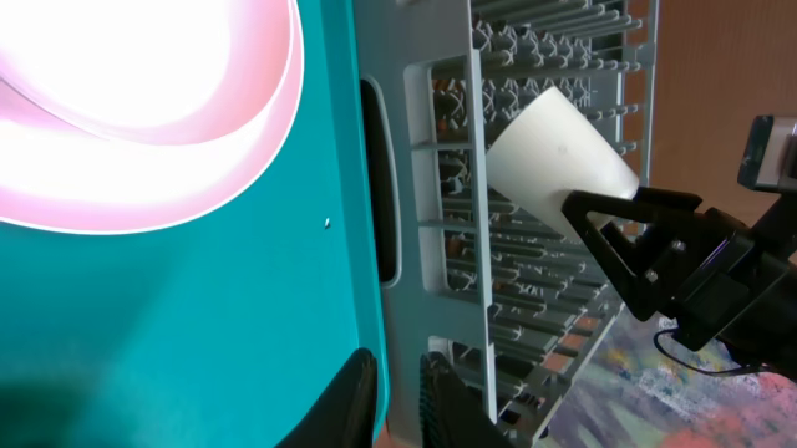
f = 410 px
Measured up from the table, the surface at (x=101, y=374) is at 0.0 cm.
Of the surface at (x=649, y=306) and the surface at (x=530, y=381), the surface at (x=649, y=306) is higher.
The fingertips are 16.6 cm off the table.
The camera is 22.8 cm above the table.
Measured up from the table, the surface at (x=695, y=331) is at 20.5 cm.
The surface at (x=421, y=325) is 4.3 cm above the table.
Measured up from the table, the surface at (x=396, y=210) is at 3.2 cm.
